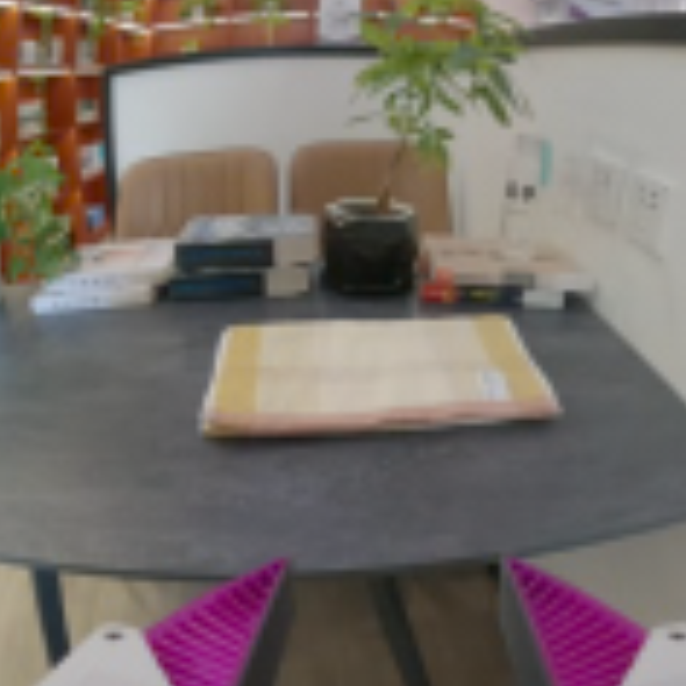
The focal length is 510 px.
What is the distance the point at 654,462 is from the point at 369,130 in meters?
1.533

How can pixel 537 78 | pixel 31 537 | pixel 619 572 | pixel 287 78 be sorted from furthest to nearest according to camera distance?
pixel 287 78 > pixel 537 78 > pixel 619 572 > pixel 31 537

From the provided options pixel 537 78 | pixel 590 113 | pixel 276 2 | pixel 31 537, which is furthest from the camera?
pixel 276 2

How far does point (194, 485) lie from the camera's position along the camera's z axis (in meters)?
0.395

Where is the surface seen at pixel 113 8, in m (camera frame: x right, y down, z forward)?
(-1.969, -2.760, 3.164)

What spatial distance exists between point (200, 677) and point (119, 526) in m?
0.312

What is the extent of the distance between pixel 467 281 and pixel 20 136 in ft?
9.458

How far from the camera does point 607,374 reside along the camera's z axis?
1.744 feet

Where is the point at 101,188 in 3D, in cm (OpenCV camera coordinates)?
(-205.5, -130.4, 381.2)

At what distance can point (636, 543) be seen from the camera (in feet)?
1.869

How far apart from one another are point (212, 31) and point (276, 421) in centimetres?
501.0

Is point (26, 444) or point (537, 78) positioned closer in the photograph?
point (26, 444)

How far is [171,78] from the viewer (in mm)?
1522

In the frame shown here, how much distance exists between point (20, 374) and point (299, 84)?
4.582 ft

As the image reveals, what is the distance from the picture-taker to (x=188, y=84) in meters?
1.539

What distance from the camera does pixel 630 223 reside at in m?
0.588

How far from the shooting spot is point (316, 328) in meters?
0.592

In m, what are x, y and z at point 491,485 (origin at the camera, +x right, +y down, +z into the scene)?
(0.119, 0.116, 0.390)

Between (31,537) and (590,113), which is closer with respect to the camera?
(31,537)

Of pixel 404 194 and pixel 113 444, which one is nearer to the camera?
pixel 113 444

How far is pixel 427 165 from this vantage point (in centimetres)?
123.7

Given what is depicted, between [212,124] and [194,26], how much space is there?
11.849 feet

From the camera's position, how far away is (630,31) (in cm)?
50.0
